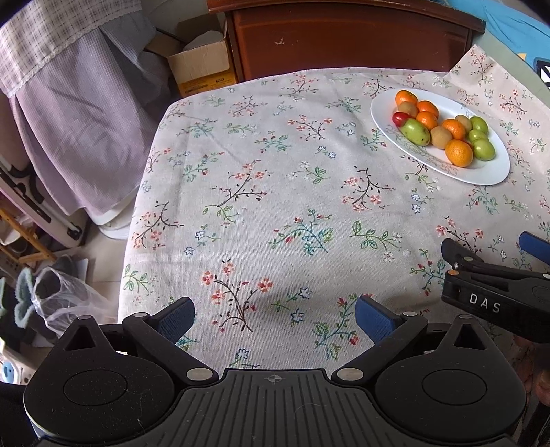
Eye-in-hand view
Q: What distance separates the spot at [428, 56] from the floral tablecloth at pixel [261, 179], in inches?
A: 16.3 in.
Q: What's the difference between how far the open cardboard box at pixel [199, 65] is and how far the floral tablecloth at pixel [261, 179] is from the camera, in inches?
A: 7.0 in.
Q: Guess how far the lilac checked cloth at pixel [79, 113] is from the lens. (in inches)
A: 13.8 in.
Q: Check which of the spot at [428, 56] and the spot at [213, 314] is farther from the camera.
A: The spot at [428, 56].
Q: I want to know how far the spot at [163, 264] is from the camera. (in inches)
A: 8.0 in.
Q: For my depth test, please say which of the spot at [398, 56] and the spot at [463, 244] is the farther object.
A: The spot at [398, 56].
